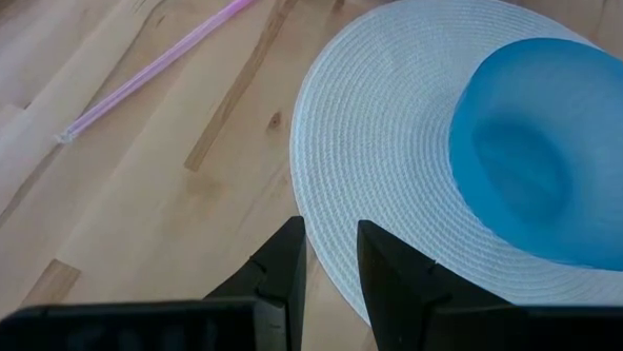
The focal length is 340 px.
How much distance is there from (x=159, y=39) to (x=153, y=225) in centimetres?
16.5

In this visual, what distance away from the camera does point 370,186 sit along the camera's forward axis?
0.898 feet

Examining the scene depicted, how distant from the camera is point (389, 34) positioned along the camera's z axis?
32.7 cm

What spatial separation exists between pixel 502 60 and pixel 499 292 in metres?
0.17

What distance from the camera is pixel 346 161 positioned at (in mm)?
278

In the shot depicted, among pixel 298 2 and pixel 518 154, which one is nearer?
pixel 518 154

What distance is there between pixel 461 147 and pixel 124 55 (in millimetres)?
282

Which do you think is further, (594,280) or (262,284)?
(594,280)

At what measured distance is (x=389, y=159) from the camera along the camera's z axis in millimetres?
283

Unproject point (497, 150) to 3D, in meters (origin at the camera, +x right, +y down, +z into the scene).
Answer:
(0.161, -0.022, 0.298)

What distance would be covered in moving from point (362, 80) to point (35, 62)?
276 mm

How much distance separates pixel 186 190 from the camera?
25.5 cm

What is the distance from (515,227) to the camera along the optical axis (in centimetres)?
22.7

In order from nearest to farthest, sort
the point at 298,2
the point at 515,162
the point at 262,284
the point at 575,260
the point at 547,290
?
the point at 262,284, the point at 575,260, the point at 547,290, the point at 515,162, the point at 298,2

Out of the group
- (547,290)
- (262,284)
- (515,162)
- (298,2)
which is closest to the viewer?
(262,284)

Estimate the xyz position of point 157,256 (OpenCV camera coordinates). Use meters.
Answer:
(-0.108, 0.057, 0.237)

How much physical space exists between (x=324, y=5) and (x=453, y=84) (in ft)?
0.47

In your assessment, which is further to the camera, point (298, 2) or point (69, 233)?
point (298, 2)

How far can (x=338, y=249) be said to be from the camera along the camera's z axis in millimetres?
253

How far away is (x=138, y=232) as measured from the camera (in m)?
0.24

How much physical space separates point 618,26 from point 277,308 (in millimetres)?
499

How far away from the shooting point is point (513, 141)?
0.989 feet

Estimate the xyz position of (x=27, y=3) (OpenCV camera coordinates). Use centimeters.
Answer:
(-24.9, -15.1, 29.1)
